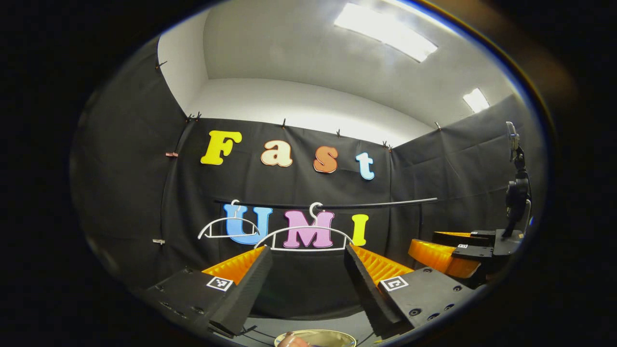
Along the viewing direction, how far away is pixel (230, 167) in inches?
39.8 in

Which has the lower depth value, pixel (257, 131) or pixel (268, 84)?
pixel (257, 131)

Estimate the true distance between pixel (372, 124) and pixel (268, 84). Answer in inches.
69.9 in

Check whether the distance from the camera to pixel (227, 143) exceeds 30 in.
yes

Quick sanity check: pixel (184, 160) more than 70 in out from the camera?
no

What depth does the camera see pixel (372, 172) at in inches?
47.5 in

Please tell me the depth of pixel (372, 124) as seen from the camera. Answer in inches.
77.7 in

